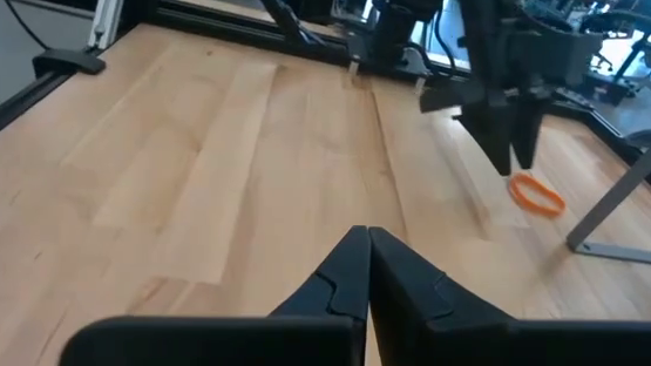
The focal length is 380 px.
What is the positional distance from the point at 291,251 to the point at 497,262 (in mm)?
175

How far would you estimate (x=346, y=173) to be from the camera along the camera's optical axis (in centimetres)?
36.7

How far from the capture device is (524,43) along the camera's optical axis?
328mm

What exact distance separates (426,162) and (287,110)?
0.17 meters

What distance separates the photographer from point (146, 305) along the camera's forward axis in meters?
0.22

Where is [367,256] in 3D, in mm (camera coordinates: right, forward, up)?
(9, 83, -16)

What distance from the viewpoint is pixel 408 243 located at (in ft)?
1.02

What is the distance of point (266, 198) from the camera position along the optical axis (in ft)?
1.03

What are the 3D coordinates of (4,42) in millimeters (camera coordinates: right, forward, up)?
(-351, 419, 153)

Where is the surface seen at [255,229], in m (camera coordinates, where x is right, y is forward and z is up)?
(-0.052, 0.285, -0.034)

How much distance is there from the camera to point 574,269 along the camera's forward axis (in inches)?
13.01

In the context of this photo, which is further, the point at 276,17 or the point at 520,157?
the point at 276,17

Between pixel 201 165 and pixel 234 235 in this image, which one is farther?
pixel 201 165

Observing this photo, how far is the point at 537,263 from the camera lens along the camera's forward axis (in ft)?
1.07

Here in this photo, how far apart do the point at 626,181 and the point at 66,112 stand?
48.5cm

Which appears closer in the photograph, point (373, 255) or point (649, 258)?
point (373, 255)

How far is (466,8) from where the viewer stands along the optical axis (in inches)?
13.88

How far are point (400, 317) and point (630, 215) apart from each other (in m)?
0.49

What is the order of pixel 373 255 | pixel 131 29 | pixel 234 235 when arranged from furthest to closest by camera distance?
pixel 131 29, pixel 234 235, pixel 373 255

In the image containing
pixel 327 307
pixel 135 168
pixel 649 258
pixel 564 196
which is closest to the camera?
pixel 327 307

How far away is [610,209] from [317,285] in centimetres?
34.5

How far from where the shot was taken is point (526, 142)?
38.6 cm

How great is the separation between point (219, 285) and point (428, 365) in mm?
206
